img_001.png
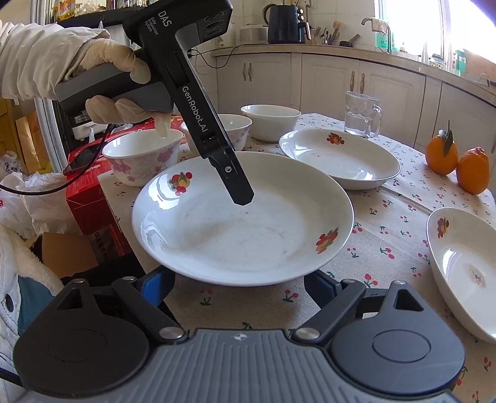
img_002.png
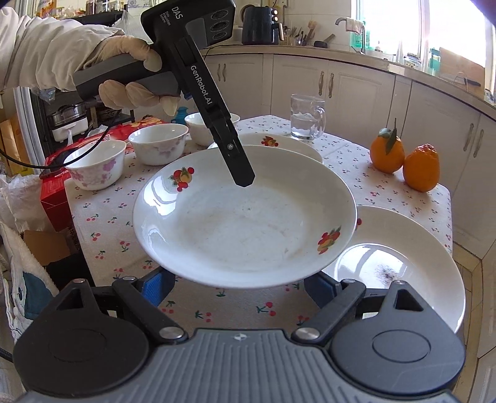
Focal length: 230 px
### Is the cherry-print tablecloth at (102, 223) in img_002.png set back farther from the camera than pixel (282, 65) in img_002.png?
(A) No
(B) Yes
A

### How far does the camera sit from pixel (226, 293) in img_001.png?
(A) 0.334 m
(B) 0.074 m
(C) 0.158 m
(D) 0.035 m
C

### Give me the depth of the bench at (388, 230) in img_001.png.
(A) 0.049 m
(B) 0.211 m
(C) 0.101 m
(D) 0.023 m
B

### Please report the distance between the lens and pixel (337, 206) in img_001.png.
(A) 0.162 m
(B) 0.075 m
A

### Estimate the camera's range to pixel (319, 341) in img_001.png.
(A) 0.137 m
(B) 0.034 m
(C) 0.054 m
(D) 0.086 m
C

